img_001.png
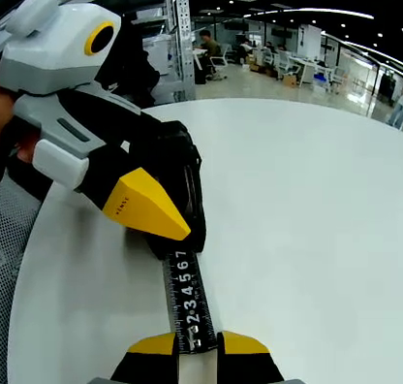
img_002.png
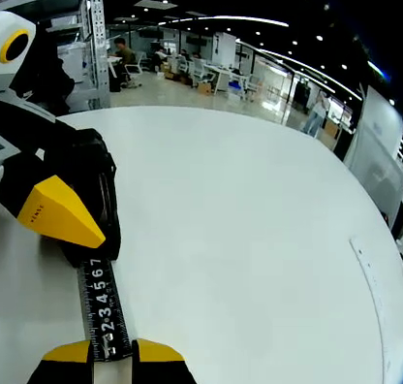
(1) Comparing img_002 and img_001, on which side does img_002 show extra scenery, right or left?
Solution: Right
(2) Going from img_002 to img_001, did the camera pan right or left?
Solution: Left
